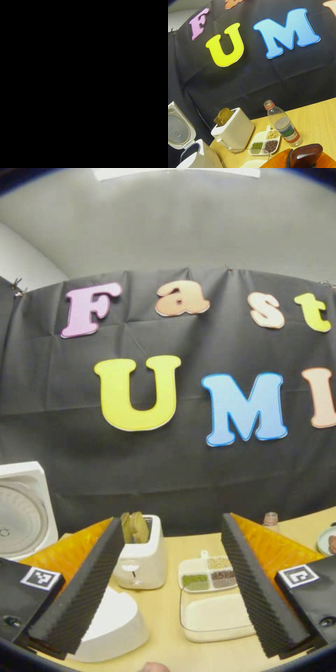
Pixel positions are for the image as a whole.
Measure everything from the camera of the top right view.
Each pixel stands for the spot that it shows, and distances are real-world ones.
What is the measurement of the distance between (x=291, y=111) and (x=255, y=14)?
0.751m

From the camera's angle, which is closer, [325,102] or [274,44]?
[325,102]

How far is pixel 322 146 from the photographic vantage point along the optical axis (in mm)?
278

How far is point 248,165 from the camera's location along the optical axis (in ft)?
1.214

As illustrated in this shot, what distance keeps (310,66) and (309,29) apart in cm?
26.1

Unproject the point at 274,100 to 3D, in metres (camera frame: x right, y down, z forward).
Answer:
(0.145, 0.127, 0.760)

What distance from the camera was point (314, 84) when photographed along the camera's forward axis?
0.621 metres

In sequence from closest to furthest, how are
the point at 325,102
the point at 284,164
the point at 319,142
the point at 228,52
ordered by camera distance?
the point at 284,164 → the point at 319,142 → the point at 325,102 → the point at 228,52

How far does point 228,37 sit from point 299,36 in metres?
0.484

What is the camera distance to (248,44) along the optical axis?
29.04 inches

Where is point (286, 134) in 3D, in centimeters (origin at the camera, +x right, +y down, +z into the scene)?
(10.6, 19.0, 34.3)

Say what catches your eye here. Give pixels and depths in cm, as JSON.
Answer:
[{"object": "dark brown wooden spoon", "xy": [303, 159], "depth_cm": 7.1}]

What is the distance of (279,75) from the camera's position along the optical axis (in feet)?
2.302

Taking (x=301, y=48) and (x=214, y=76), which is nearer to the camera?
(x=301, y=48)

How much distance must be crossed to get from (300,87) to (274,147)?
0.432m

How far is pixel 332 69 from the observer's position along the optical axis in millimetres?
552

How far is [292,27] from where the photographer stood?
60.2 centimetres

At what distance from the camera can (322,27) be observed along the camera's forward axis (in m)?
0.522
